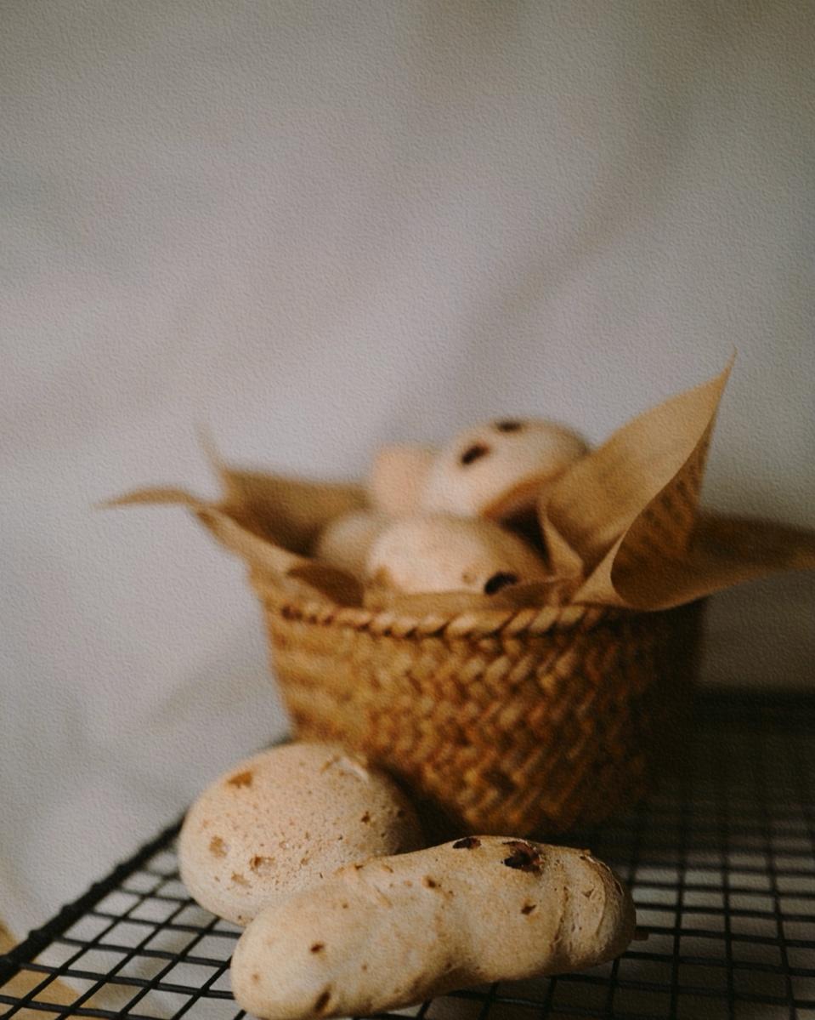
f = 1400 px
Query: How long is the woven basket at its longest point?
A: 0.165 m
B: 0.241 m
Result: A: 0.165 m
